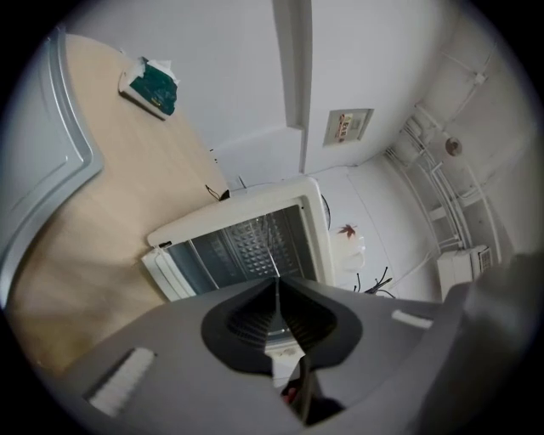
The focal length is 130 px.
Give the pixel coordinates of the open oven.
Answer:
(246, 245)

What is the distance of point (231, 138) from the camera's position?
3.355 ft

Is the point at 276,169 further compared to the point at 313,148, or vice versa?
the point at 276,169

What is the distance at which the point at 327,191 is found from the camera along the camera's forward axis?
5.102ft

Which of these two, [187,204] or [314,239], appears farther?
[187,204]

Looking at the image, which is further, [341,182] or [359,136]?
[341,182]

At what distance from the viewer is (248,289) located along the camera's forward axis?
0.265ft

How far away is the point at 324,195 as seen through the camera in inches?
60.81

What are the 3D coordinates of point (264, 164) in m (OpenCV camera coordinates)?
(-0.100, -0.580, 1.336)

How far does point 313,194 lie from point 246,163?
4.231 ft

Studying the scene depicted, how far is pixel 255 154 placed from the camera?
1.190m

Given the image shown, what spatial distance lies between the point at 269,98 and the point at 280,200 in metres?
1.092

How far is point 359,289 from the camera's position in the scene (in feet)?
3.916

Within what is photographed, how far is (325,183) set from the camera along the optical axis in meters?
1.580

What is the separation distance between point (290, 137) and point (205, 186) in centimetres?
102.3

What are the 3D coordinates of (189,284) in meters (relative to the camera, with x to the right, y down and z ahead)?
(-0.145, 0.115, 0.182)

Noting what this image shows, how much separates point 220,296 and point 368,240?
1.753 meters

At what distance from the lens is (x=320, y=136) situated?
107.9 centimetres
